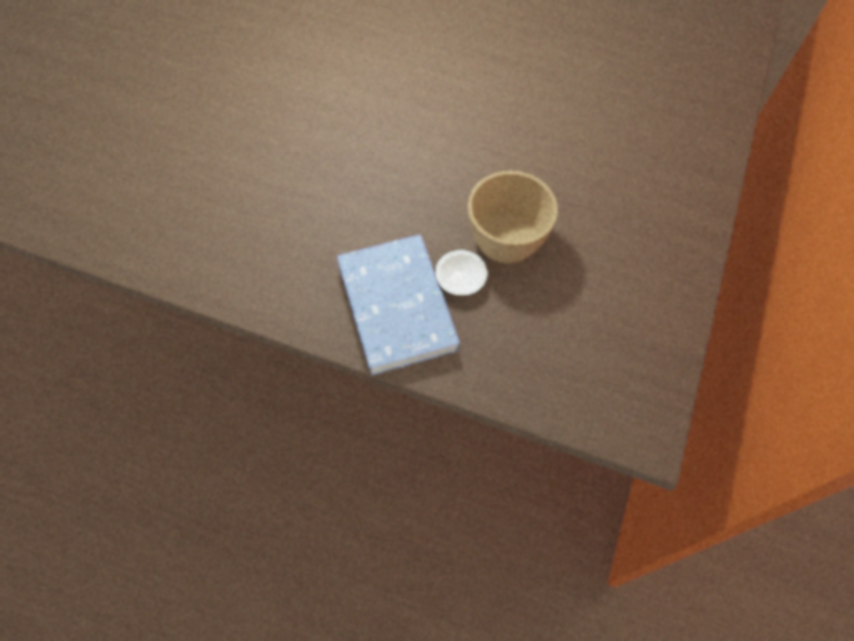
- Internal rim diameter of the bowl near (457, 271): 71 mm
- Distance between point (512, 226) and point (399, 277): 226 mm
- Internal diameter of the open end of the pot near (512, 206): 133 mm
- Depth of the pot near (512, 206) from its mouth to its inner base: 83 mm
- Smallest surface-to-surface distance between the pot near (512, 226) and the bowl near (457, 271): 15 mm
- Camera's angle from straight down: 26 deg
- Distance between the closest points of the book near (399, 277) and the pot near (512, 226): 82 mm
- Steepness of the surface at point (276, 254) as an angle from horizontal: 0 deg
